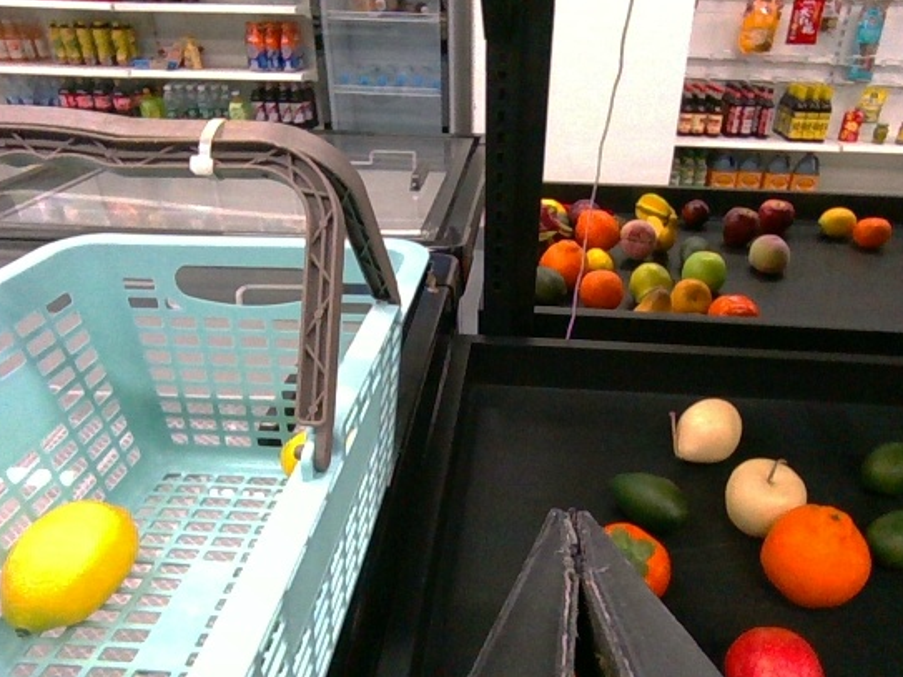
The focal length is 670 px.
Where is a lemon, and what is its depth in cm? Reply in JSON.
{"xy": [67, 564], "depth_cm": 37.7}
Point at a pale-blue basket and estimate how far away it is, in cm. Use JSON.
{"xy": [225, 336], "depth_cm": 49.9}
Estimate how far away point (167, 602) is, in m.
0.431
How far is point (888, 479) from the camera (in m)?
0.776
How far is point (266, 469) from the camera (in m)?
0.539
